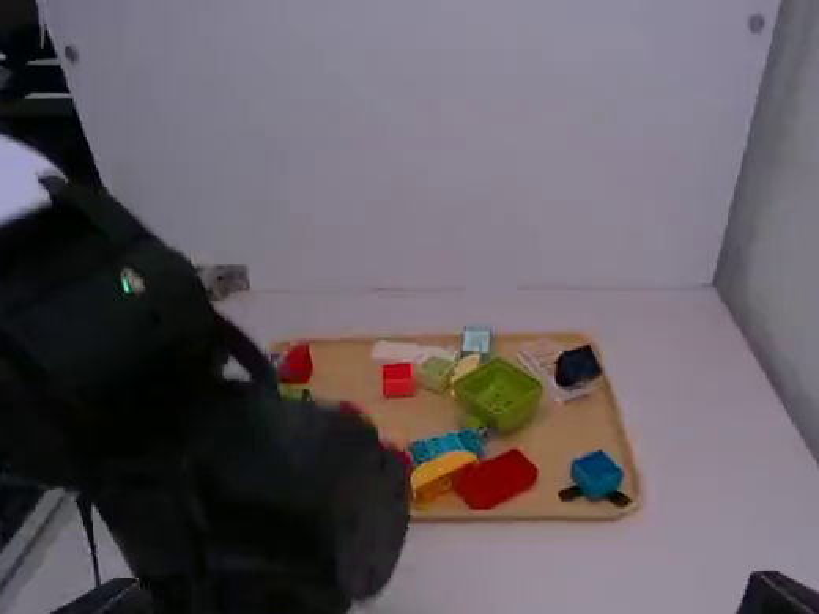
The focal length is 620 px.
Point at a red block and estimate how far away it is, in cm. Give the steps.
Location: (509, 474)
Opposite edges: (462, 496), (530, 463)
Size in the image = sqrt((530 - 462)^2 + (496 - 463)^2) = 76 px
Actual size: about 6.6 cm
Depth = focal length * actual size / size in the image = 620 * 6.6 / 76 = 53.8 cm
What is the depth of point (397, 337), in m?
0.732
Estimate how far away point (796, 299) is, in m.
0.633
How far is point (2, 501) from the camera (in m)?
0.481
